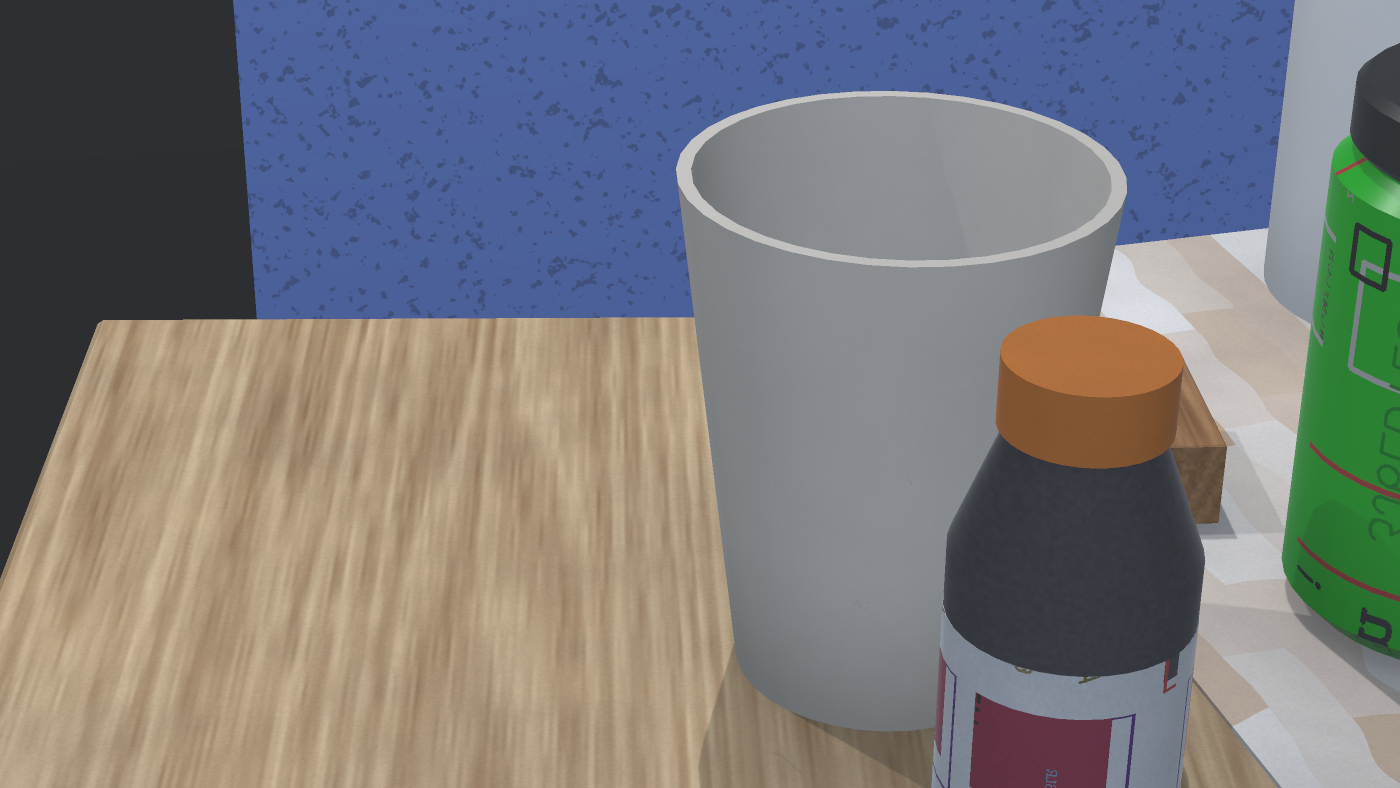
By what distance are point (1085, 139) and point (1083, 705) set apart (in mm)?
145

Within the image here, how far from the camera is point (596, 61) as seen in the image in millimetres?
1075

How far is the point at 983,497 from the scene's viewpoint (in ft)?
1.483

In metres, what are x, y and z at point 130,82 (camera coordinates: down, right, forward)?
(-0.340, -0.622, 2.949)

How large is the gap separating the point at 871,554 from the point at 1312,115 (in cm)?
24.1

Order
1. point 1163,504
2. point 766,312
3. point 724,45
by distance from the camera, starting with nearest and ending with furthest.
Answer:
point 1163,504
point 766,312
point 724,45

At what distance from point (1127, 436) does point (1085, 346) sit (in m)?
0.020

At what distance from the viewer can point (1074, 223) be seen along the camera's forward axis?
553 millimetres

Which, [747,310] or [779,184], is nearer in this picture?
[747,310]

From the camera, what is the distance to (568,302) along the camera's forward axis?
1.124 m

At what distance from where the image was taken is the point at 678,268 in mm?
1118

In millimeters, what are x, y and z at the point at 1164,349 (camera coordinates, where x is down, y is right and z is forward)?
(-7, 77, 447)

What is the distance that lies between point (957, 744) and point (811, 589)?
0.081 m

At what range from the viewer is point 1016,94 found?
1087 mm

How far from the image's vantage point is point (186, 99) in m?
2.906

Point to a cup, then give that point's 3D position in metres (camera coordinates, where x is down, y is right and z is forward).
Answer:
[870, 361], at (-0.006, 0.032, 0.507)

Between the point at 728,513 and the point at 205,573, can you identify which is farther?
the point at 205,573

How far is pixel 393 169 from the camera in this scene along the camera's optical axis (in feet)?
3.590
